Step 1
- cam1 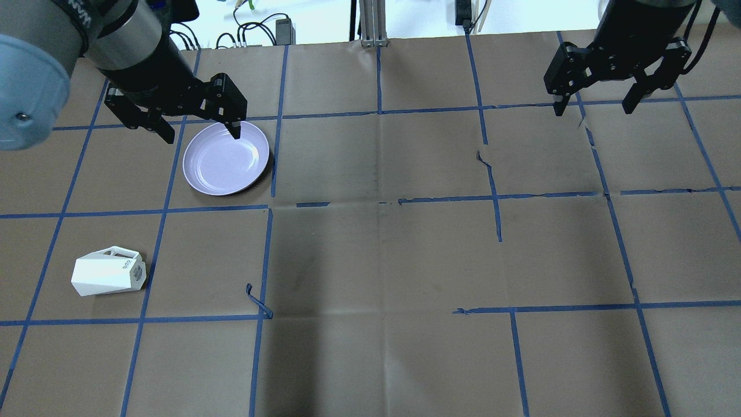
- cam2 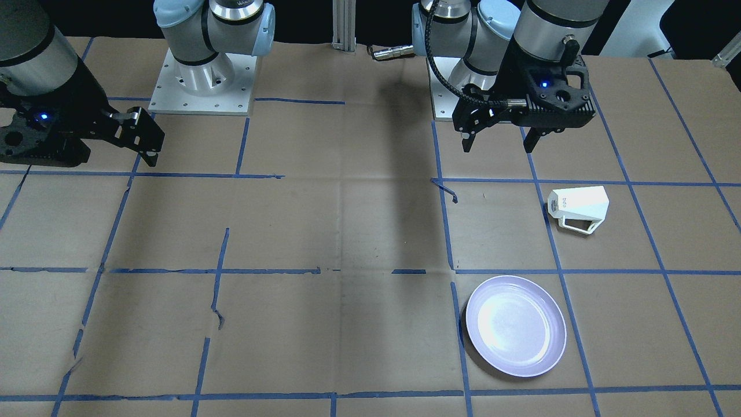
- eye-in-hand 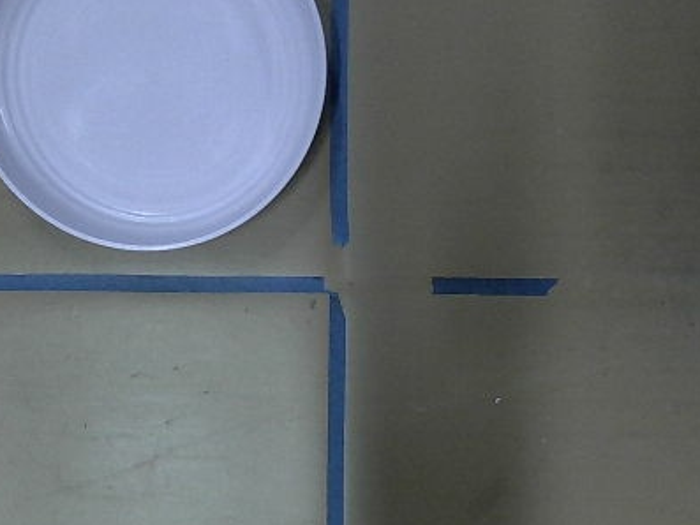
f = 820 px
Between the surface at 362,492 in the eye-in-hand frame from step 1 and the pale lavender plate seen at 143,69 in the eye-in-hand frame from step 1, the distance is twenty-eight centimetres.
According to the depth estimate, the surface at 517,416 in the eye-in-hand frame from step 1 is forty-eight centimetres from the camera.
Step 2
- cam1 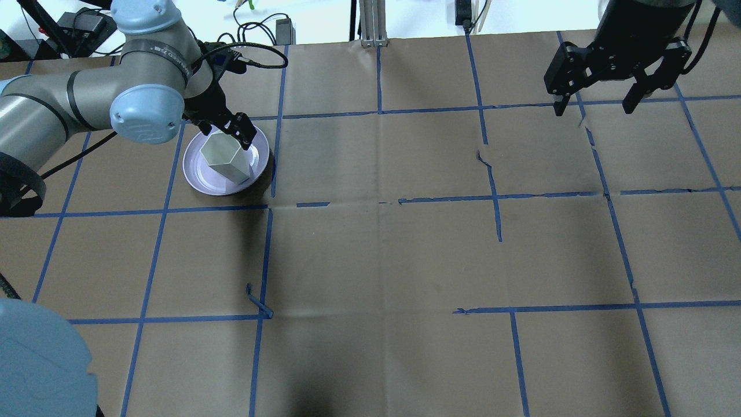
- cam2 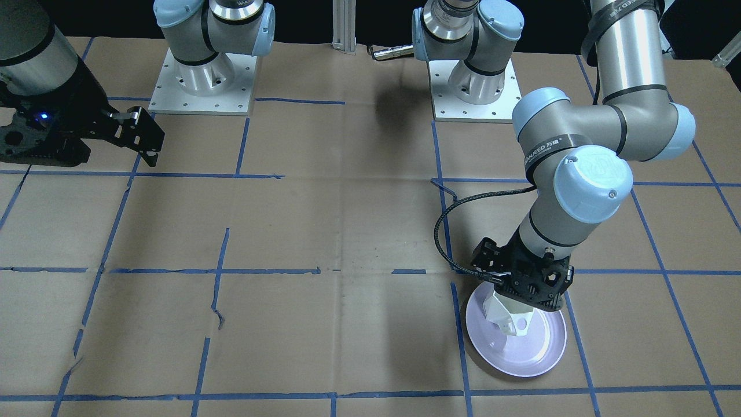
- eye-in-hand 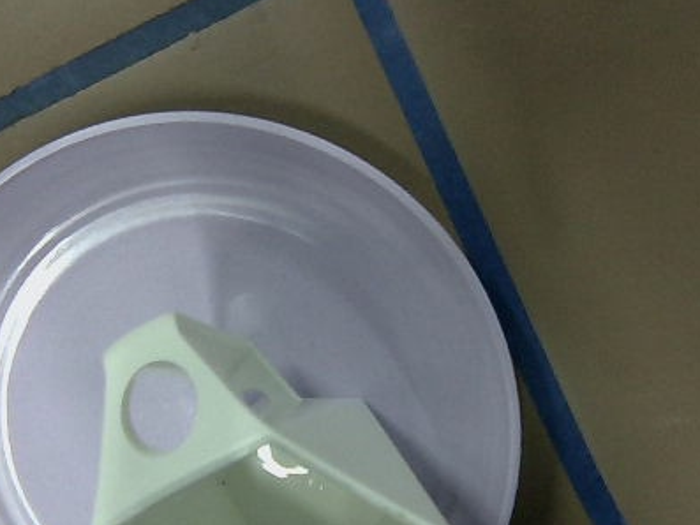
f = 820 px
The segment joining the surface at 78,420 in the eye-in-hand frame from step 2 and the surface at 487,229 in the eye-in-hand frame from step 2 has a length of fifteen centimetres.
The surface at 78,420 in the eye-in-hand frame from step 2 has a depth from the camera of twenty-eight centimetres.
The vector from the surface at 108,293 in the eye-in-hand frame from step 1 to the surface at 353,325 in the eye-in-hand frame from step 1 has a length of fifteen centimetres.
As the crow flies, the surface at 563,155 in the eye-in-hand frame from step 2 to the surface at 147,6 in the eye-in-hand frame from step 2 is fourteen centimetres.
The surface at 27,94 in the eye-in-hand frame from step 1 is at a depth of forty-seven centimetres.
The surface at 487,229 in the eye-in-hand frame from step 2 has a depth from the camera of twenty-seven centimetres.
